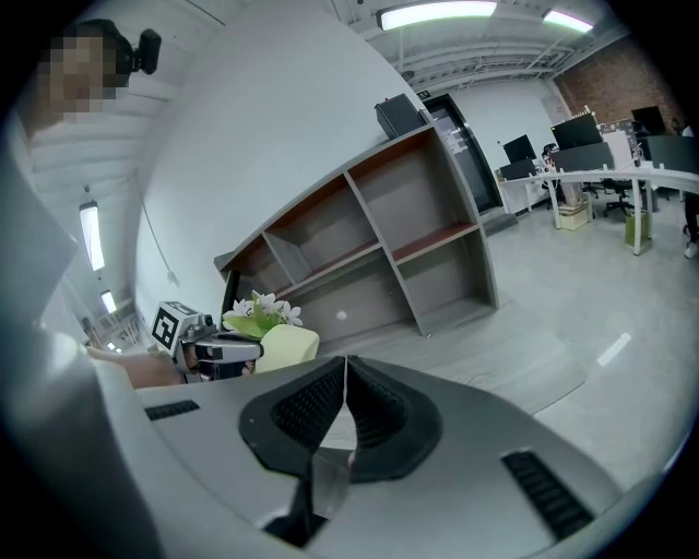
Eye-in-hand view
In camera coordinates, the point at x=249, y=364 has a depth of 9 in.
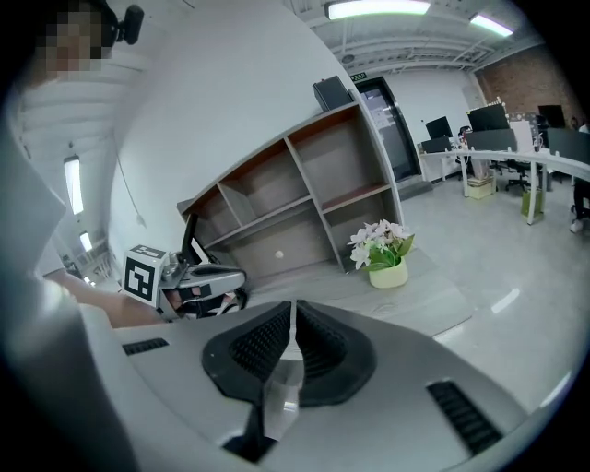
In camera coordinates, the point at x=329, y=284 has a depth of 21 in.
